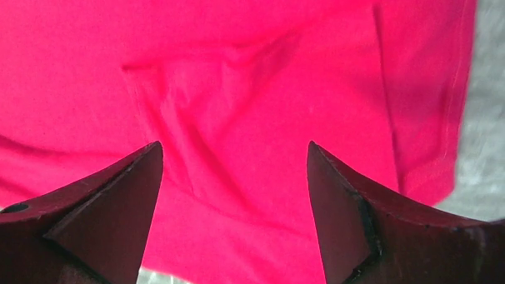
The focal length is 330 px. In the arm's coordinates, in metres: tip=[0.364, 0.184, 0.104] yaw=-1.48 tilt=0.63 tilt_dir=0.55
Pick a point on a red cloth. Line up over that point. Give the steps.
Red cloth: at (235, 38)
Spot straight below the gripper: (276, 99)
Error right in the picture ≈ -0.031 m
Error up in the picture ≈ 0.040 m
Picture right, in the arm's axes = (cos(yaw), sin(yaw)) = (cos(-1.48), sin(-1.48)) = (0.091, -0.996)
Picture up, in the arm's axes = (-sin(yaw), cos(yaw)) = (0.996, 0.091)
Move = error right × picture right + error up × picture up = -0.031 × (0.091, -0.996) + 0.040 × (0.996, 0.091) = (0.037, 0.035) m
New position = tip + move = (0.364, 0.184) + (0.037, 0.035) = (0.401, 0.219) m
Length of the move = √(0.037² + 0.035²) = 0.051 m
Already lined up (within 0.02 m)? 0.051 ≥ 0.02, so no
